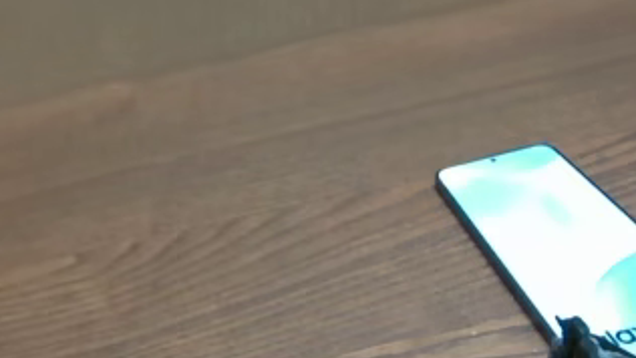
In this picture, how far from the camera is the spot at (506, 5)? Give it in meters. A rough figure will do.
Roughly 0.63 meters from the viewpoint.
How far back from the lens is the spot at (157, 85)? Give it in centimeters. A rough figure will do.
Close to 58 centimeters.
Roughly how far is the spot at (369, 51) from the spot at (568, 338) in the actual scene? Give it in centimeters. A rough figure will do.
Close to 50 centimeters.
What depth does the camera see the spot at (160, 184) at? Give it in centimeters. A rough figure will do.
About 45 centimeters from the camera.
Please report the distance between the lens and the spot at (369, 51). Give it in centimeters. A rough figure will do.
The spot at (369, 51) sits about 58 centimeters away.
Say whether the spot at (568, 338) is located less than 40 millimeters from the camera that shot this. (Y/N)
N.
